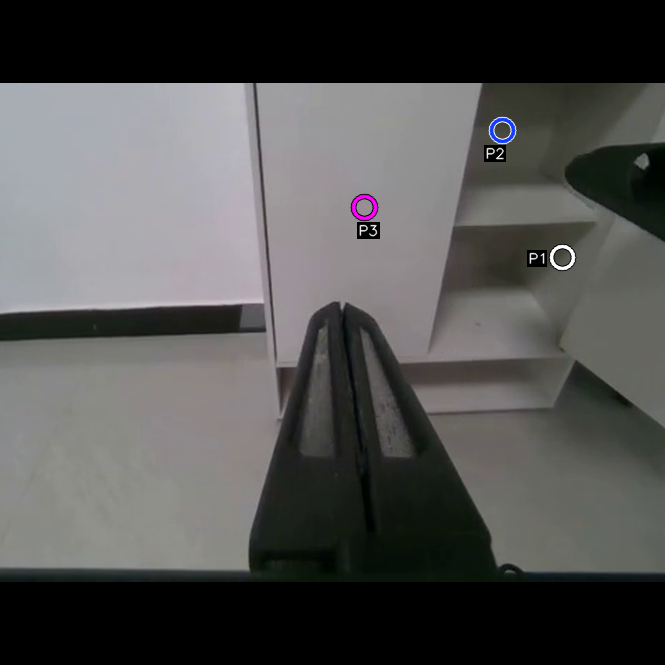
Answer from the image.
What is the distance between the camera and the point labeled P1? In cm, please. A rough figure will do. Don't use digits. sixty-two centimetres
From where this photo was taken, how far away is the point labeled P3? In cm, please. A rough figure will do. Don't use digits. forty-seven centimetres
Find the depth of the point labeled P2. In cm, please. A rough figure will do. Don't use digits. sixty-four centimetres
